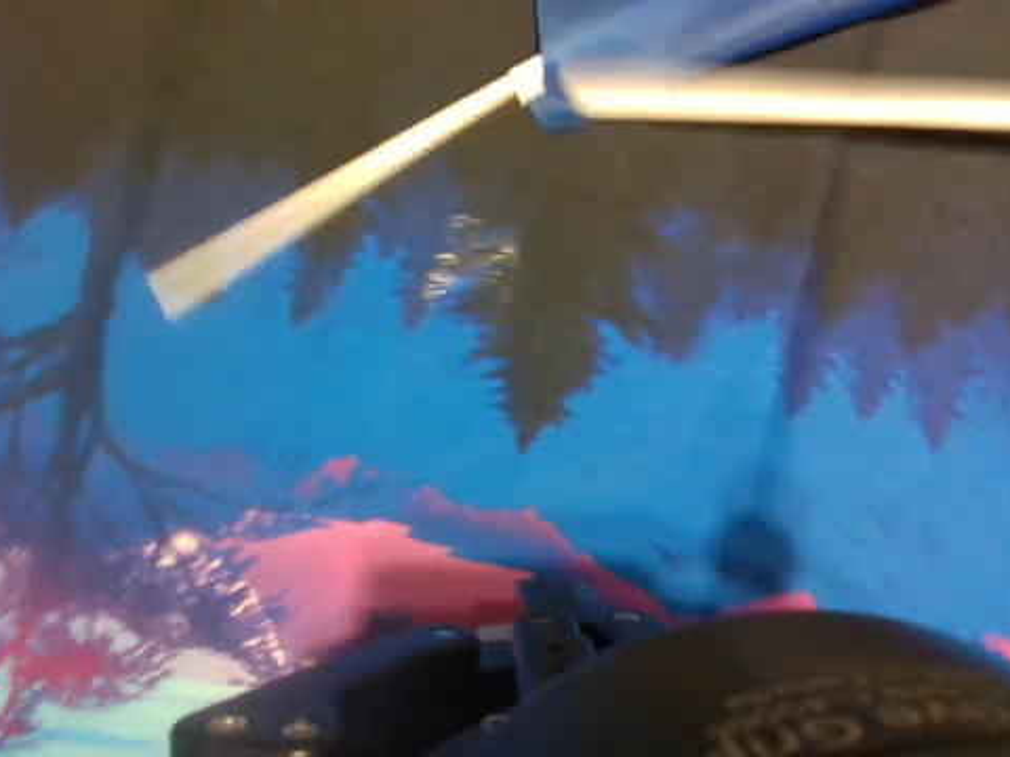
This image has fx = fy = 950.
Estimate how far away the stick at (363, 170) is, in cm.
32.6
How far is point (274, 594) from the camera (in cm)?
32.6
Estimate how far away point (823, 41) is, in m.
0.319
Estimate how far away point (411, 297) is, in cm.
32.7
